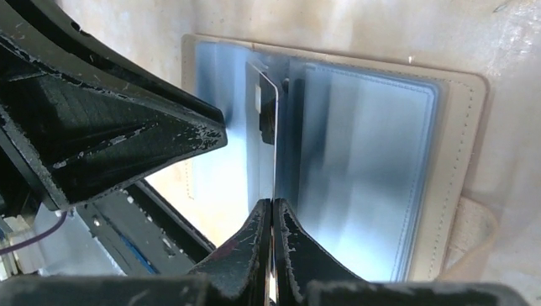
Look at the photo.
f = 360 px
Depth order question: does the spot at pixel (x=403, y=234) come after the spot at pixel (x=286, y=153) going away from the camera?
nope
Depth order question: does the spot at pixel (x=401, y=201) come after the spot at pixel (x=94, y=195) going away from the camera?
nope
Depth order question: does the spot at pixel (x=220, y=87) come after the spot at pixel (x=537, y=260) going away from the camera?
yep
